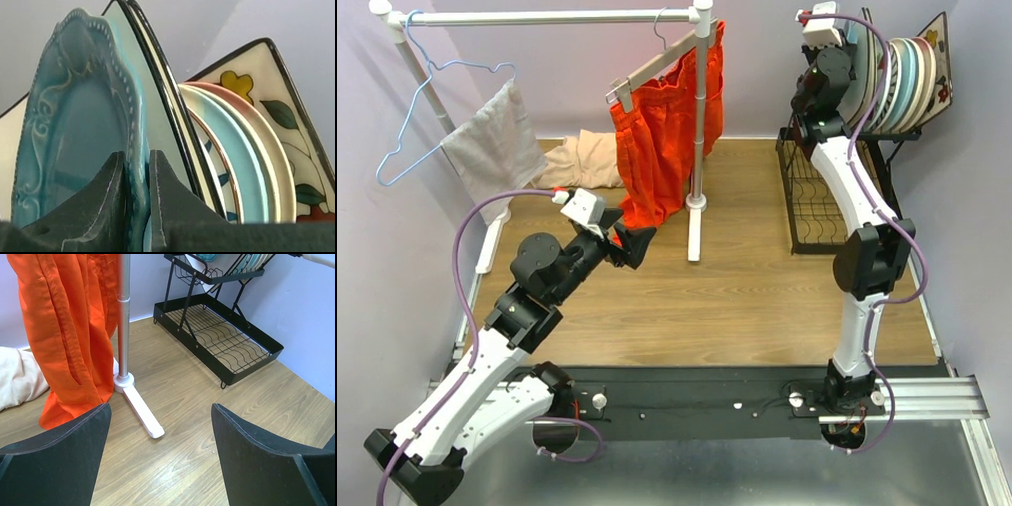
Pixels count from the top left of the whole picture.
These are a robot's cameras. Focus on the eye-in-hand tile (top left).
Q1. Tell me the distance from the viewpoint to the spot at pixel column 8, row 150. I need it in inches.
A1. Approximately 11.8 inches.

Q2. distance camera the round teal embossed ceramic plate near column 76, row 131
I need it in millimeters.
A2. Roughly 199 millimeters.

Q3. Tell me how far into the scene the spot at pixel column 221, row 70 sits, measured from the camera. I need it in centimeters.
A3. Approximately 35.6 centimeters.

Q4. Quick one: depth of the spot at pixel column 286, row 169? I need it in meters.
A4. That's 0.299 meters.

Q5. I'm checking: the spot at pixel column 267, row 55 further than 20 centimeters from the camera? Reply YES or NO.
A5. YES

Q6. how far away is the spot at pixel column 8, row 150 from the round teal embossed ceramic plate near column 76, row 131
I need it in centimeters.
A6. I'd say 13.1 centimeters.

